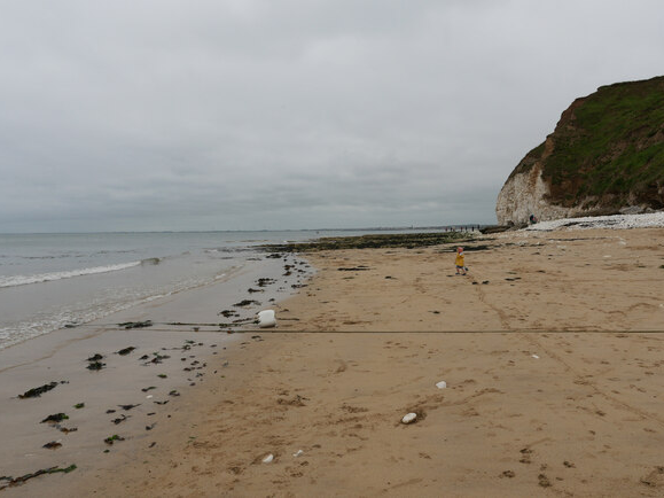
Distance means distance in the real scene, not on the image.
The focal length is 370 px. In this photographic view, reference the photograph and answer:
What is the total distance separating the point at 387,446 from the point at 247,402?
2310 millimetres

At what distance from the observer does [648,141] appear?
1856 inches

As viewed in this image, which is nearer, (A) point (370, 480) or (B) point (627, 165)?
(A) point (370, 480)

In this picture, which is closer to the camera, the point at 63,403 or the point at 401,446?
the point at 401,446

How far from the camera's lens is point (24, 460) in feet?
13.4

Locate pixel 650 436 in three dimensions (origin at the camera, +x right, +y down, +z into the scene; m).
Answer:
(3.05, 1.79, 3.44)

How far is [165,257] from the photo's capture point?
40745mm

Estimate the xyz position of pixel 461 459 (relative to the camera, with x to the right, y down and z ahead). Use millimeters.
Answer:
(1203, 1950, 3397)

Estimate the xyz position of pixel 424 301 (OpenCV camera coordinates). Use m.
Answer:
(2.83, 1.59, 11.19)

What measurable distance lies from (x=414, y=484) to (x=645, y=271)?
14.4m

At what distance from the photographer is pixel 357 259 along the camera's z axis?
28.0 meters

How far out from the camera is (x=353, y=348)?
733cm

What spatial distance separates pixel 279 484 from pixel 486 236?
51.4 metres

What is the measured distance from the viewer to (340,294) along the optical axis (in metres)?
13.6

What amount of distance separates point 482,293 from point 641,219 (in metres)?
30.7

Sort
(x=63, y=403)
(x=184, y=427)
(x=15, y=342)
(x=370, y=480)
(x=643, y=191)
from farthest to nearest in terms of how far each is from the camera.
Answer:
(x=643, y=191), (x=15, y=342), (x=63, y=403), (x=184, y=427), (x=370, y=480)

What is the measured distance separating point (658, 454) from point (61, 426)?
6529 millimetres

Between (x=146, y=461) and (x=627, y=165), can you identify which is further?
(x=627, y=165)

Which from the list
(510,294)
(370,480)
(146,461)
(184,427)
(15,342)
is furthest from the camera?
(510,294)

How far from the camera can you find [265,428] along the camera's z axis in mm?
4386

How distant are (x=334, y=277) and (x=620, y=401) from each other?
48.5 feet

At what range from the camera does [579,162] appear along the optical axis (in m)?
56.7

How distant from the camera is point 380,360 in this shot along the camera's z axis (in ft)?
21.2
